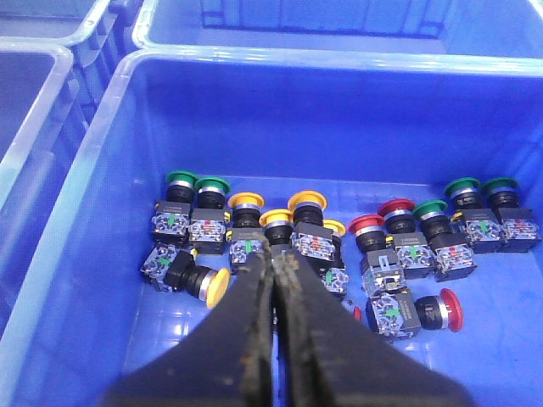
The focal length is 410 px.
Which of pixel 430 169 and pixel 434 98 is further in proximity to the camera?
pixel 430 169

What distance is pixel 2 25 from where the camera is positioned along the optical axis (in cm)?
62.6

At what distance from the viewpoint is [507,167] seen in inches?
18.13

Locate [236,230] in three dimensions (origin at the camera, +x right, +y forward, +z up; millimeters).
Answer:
(-36, 410, -45)

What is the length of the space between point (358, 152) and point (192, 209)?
18.6 cm

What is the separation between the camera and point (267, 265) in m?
0.11

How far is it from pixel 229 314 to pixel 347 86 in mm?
329

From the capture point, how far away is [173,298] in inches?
15.35

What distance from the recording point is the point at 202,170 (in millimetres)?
474

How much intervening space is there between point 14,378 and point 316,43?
0.60 m

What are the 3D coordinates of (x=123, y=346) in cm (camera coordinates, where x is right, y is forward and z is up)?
(-12.4, 34.9, -13.5)

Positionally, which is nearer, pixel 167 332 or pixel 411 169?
pixel 167 332

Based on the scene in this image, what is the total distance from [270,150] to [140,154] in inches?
5.36

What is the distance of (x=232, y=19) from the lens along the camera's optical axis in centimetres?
67.0

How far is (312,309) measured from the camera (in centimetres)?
8.1

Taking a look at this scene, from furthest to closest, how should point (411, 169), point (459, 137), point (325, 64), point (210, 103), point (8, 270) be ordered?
point (411, 169)
point (459, 137)
point (210, 103)
point (325, 64)
point (8, 270)

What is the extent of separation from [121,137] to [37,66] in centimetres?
11.3

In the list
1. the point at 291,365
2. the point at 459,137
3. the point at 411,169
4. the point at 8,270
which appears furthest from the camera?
the point at 411,169

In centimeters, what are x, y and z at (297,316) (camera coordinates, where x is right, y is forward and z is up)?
(0.5, 8.1, -2.6)

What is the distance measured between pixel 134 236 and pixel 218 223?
8.2cm

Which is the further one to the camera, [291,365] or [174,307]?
[174,307]

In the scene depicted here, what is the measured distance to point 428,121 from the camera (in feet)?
1.35

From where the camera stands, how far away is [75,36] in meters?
0.38
